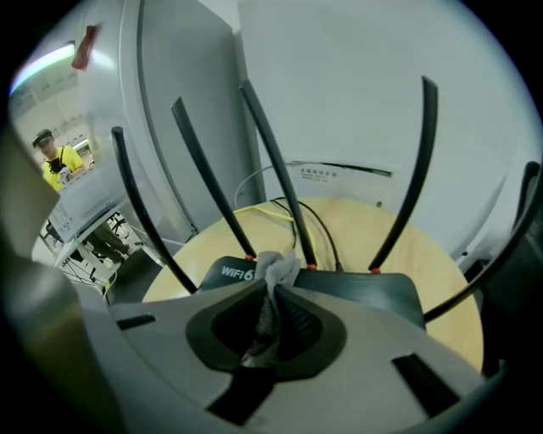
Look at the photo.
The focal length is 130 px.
how far away is the cloth seen at (277,267) from the camera in this shot
(in centimeters) Answer in a sentence. The cloth seen at (277,267) has a depth from the camera of 11.4 cm.
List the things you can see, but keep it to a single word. Router
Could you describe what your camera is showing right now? A black router with several upright antennas sits on a round, light wooden tabletop, with cables behind it and pale panels around it. In front of it, a crumpled grey cloth is at the gripper. On the left, a person in a yellow top and dark cap stands in the background near a white table.
How far apart are the spot at (350,114) and the spot at (321,247) in real space, point to point? (in centimeters) Answer in a sentence. A straight line from the spot at (350,114) to the spot at (321,247) would be 32.6 cm long.
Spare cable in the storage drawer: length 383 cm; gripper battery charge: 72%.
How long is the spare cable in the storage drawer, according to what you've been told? The spare cable is 383 cm long.
How far is the router seen at (364,293) from me, looking through this camera? (in centimeters) Answer in a sentence. The router seen at (364,293) is at a depth of 10.1 cm.
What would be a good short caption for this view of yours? Gripper with grey cloth before a router
